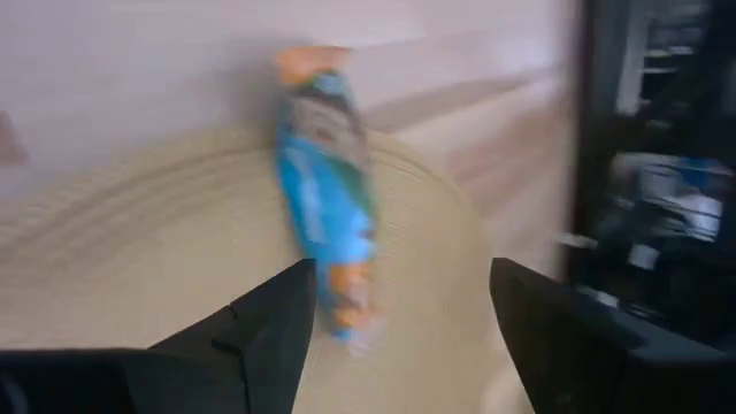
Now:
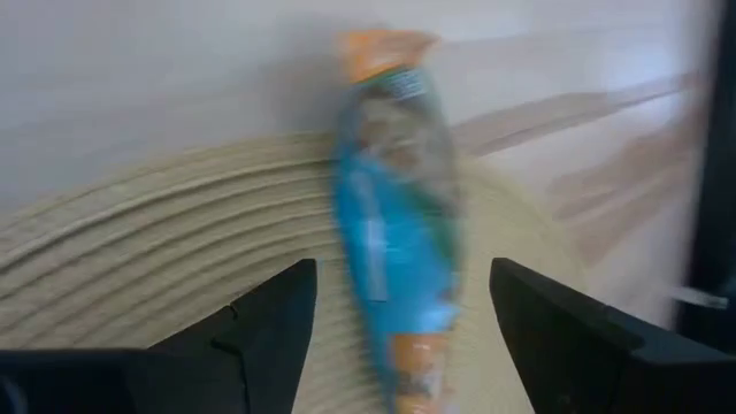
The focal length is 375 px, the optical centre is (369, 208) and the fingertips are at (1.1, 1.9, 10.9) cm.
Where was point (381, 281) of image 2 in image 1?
[320, 228]
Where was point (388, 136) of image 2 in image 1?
[316, 124]
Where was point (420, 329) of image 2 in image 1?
[350, 260]
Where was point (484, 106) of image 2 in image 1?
[390, 95]
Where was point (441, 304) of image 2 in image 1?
[363, 241]
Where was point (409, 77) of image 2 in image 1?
[330, 81]
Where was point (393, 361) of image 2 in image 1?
[331, 284]
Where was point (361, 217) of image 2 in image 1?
[301, 184]
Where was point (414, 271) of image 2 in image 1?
[342, 219]
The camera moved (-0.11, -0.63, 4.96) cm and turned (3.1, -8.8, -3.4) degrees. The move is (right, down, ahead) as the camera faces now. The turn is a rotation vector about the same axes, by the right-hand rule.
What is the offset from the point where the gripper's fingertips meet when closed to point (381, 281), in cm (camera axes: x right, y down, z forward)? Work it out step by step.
In image 1: (320, 228)
Lens distortion: small
With the camera's turn undone = (320, 228) rotated by (-3.1, 8.8, 3.4) degrees = (376, 247)
Parallax in y = 247 - 281 = -34 px
Pixels from centre = 247 - 208 = 39 px
Depth = (focal length * move down - pixels from centre * move ahead) / parallax = (375 * (-0.63) - 39 * 4.96) / (-34) = (-236.25 - 193.44) / (-34) = -429.69 / (-34) = 12.6 cm
Right of the camera = (x - centre x) * depth / focal length = (381 - 369) * 12.6 / 375 = 0.4 cm
Down from the camera = (y - centre y) * depth / focal length = (281 - 208) * 12.6 / 375 = 2.5 cm
Offset = (right, down, depth) - fingertips = (0.4, 2.5, 12.6) - (1.1, 1.9, 10.9) = (-0.7, 0.6, 1.7) cm
If I closed now, would that point be between the fingertips? maybe
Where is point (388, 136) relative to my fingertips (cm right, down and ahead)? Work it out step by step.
In image 1: (316, 124)
Lens distortion: small
With the camera's turn undone = (316, 124) rotated by (-3.1, 8.8, 3.4) degrees = (379, 145)
Parallax in x = 379 - 388 = -9 px, too small to triangulate
Estimated depth ≈ 11.0 cm
Right of the camera = (x - centre x) * depth / focal length = (388 - 369) * 11.0 / 375 = 0.6 cm
Down from the camera = (y - centre y) * depth / focal length = (136 - 208) * 11.0 / 375 = -2.1 cm
Offset = (right, down, depth) - fingertips = (0.6, -2.1, 11.0) - (1.1, 1.9, 10.9) = (-0.5, -4.0, 0.1) cm
If I closed now, would that point be between the fingertips? no
